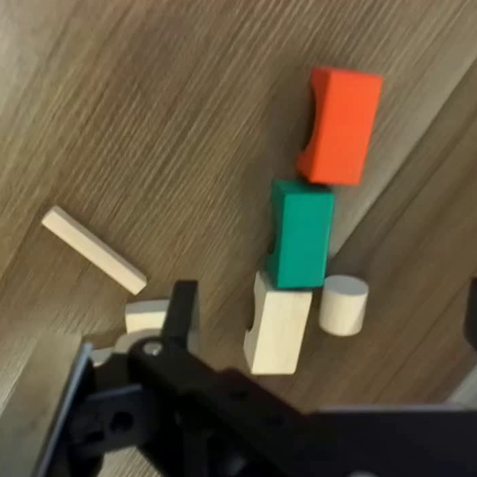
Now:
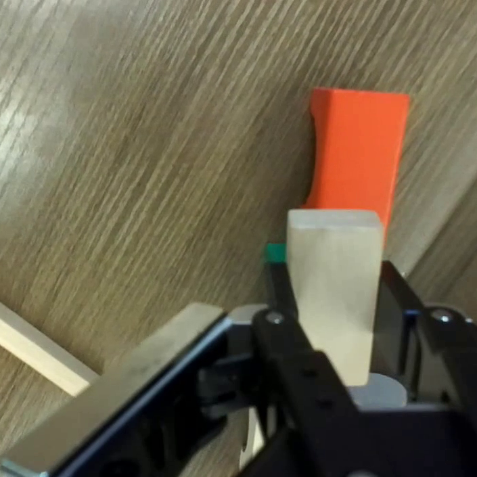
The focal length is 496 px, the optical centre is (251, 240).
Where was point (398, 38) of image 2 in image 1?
[375, 32]
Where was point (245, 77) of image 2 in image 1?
[265, 55]
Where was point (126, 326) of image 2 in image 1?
[166, 239]
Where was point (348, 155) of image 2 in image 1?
[339, 118]
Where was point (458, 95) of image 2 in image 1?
[414, 75]
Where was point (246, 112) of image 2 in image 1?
[264, 82]
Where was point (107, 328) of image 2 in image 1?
[152, 240]
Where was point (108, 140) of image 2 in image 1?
[162, 98]
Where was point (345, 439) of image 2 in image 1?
on the gripper
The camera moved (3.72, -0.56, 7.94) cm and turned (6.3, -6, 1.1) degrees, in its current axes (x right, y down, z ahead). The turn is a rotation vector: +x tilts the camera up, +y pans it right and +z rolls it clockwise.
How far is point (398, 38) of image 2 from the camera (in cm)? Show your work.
Match in image 1: (375, 32)
Lens distortion: small
With the camera's turn undone = (375, 32) rotated by (-6.3, 6, -1.1) degrees = (422, 85)
Parallax in y = 85 - 38 = 47 px
Pixels from centre = 85 - 240 = -155 px
Depth = (focal length * move down - pixels from centre * move ahead) / parallax = (496 * (-0.56) - (-155) * 7.94) / 47 = (-277.76 - (-1230.7)) / 47 = 952.94 / 47 = 20.3 cm
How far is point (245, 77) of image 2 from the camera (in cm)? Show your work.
Match in image 1: (265, 55)
Lens distortion: small
With the camera's turn undone = (265, 55) rotated by (-6.3, 6, -1.1) degrees = (313, 113)
Parallax in x = 313 - 245 = 68 px
Pixels from centre = 313 - 251 = 62 px
Depth = (focal length * move right - pixels from centre * move ahead) / parallax = (496 * 3.72 - 62 * 7.94) / 68 = (1845.12 - 492.28) / 68 = 1352.84 / 68 = 19.9 cm
